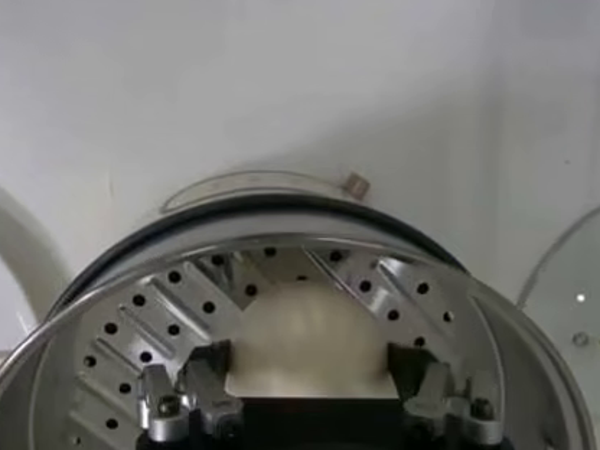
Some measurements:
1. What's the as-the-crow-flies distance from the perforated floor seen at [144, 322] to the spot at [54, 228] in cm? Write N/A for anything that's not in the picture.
17.6 cm
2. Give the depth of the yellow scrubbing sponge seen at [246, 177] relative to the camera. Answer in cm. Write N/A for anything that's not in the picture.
N/A
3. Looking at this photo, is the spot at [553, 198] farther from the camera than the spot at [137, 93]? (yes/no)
yes
